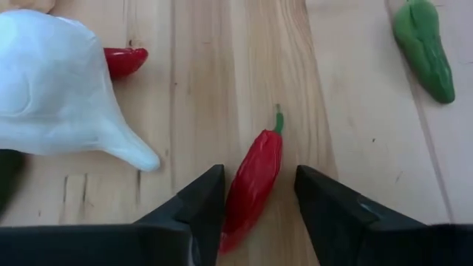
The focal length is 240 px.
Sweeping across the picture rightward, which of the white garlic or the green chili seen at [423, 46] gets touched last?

the green chili

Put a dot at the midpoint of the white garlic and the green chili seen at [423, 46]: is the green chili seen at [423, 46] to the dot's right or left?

right

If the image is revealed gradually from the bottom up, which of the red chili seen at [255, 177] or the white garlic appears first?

the red chili

